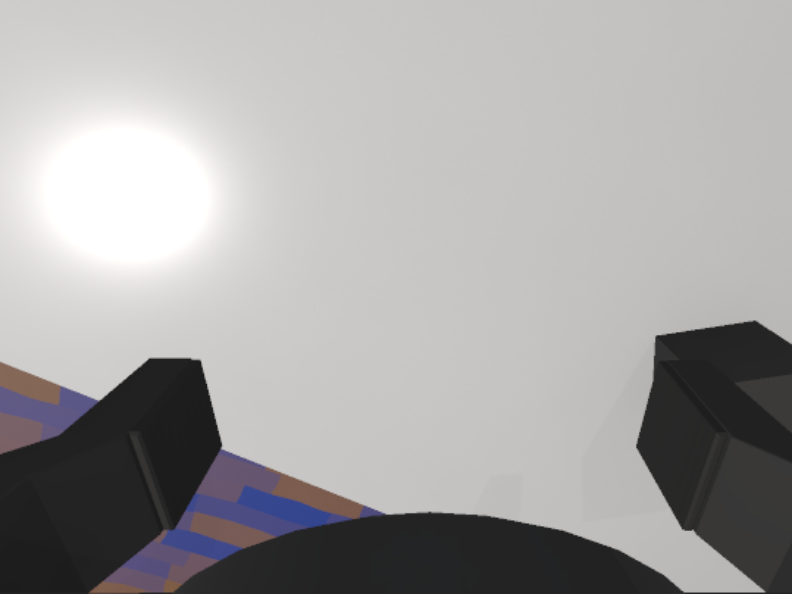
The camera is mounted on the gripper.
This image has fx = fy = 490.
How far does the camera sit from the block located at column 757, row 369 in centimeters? 12.8
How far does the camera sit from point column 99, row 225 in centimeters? 13.2
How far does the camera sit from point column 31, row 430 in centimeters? 16.2
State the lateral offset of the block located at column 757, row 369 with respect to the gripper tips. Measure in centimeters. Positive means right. 8.5
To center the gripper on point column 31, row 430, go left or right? left
